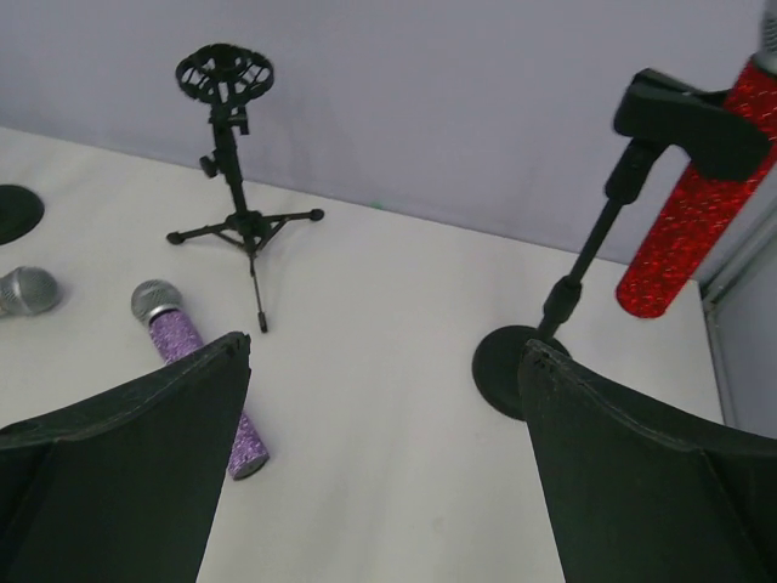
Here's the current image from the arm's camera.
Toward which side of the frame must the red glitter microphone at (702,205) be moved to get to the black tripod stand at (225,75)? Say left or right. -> Left
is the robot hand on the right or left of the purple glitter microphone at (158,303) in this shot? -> Right
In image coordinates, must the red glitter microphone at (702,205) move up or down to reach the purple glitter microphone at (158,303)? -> Down
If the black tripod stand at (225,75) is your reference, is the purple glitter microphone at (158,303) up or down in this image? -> Down
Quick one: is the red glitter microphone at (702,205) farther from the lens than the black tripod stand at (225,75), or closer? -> Closer
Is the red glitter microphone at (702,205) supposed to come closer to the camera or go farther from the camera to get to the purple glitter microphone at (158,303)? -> Farther
